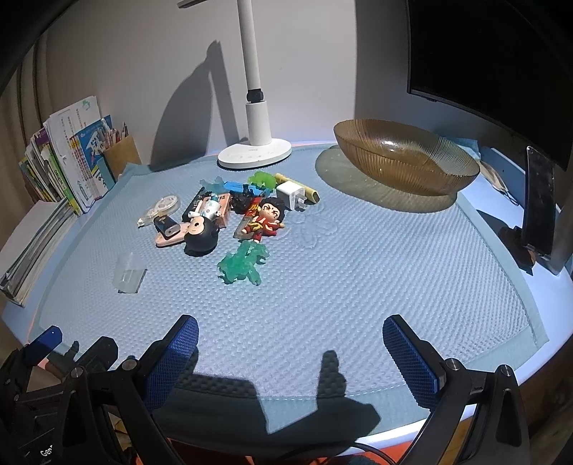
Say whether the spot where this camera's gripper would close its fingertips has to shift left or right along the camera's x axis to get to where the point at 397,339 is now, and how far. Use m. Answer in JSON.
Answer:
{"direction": "right", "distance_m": 0.049}

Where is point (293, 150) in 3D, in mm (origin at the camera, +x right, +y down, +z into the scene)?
(11, -216, 434)

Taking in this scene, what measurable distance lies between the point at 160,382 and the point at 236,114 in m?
0.554

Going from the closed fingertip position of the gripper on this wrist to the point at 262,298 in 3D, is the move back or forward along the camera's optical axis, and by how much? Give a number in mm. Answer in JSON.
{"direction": "forward", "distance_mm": 69}

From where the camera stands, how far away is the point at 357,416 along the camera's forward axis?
0.119 meters

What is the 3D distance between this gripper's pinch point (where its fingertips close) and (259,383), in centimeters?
6.7

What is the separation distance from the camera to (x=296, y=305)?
19.1 centimetres

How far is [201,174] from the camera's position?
39.9 centimetres

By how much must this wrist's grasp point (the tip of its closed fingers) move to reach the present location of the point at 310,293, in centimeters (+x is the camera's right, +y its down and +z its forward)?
(1.9, 0.1, 7.0)

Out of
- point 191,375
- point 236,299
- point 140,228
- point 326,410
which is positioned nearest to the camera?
point 326,410

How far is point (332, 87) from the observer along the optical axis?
399mm

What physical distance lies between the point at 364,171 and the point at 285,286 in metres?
0.209

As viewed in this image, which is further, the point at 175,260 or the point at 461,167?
the point at 461,167

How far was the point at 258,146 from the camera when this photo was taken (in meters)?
0.440

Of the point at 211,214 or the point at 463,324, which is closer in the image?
the point at 463,324

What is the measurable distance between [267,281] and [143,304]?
0.461 ft

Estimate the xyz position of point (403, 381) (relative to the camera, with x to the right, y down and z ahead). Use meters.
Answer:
(0.088, 0.099, 0.132)

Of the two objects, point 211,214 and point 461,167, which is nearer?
point 211,214

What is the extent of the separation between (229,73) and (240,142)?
0.623 ft

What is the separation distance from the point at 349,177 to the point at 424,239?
6.67 inches

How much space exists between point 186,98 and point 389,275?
573mm

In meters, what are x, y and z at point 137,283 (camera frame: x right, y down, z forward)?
(-0.179, 0.037, 0.217)

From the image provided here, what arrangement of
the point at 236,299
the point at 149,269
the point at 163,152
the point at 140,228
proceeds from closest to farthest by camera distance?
the point at 236,299, the point at 149,269, the point at 140,228, the point at 163,152

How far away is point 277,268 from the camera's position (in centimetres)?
22.2

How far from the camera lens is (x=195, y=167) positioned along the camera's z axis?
0.424 m

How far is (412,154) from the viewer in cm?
39.3

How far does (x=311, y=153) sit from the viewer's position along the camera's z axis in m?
0.417
